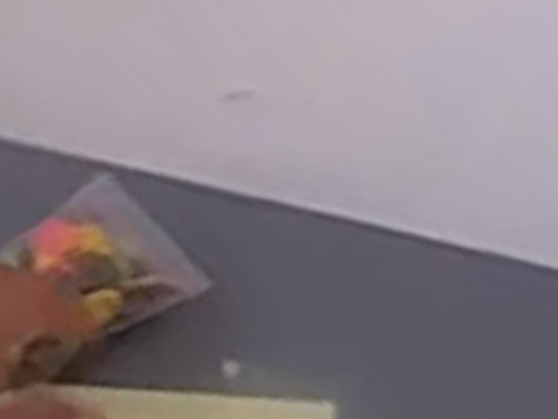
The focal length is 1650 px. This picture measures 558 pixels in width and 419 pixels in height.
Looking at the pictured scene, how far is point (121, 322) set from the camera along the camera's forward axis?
27.79 inches

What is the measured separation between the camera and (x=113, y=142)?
29.01 inches

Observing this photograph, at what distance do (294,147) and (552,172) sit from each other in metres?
0.115

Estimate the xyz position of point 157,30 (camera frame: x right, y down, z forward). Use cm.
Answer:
(-5.2, -7.6, 70.5)

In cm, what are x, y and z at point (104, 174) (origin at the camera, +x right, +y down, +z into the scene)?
(-7.9, -1.6, 74.7)

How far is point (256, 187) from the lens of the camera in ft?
2.448

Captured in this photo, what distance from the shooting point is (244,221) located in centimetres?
75.3

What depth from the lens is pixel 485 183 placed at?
2.426 ft

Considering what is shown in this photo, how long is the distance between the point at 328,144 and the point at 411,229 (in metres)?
0.056

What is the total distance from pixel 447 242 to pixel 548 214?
47 mm

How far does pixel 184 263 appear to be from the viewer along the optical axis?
0.737 meters

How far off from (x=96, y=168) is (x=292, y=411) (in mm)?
146

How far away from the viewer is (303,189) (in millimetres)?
747

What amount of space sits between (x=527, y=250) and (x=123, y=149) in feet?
0.614

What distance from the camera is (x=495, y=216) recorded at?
74.4cm

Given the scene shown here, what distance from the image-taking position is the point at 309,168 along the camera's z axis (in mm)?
742

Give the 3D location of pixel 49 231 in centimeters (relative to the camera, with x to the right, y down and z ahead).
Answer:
(-9.9, 1.0, 71.0)

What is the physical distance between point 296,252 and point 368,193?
43 mm
